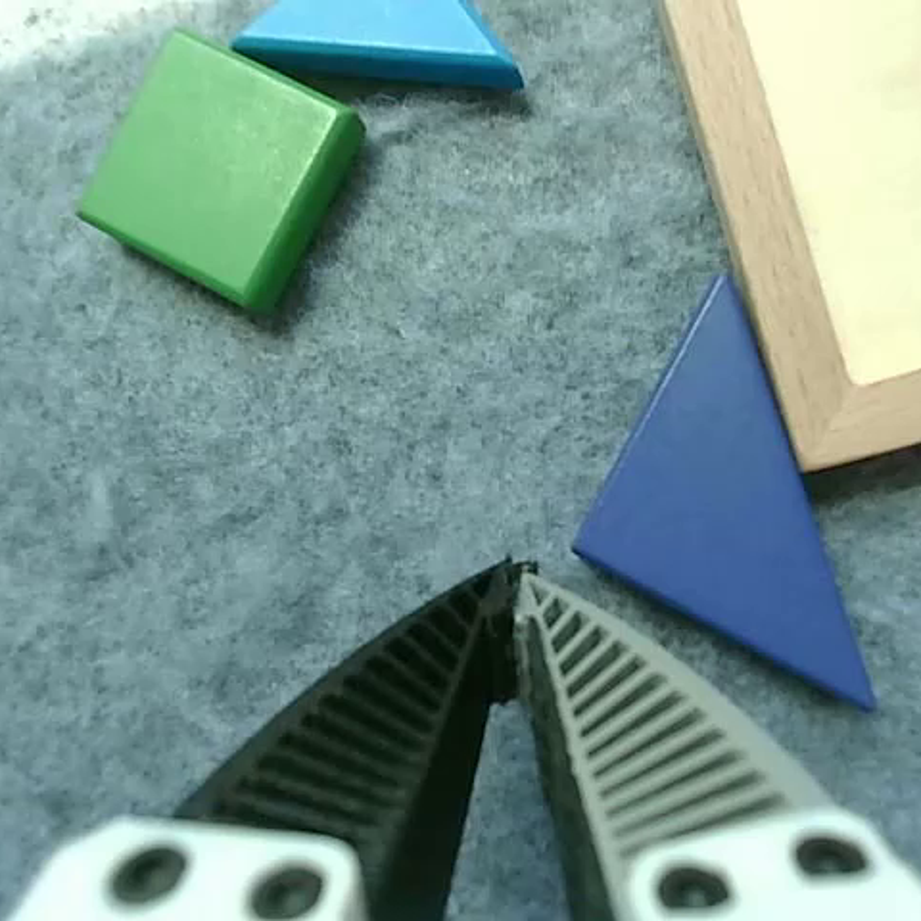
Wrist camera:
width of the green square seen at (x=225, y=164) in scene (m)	0.03
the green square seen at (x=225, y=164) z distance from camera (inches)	5
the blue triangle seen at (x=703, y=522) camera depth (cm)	12
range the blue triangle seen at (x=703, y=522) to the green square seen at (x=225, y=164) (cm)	9
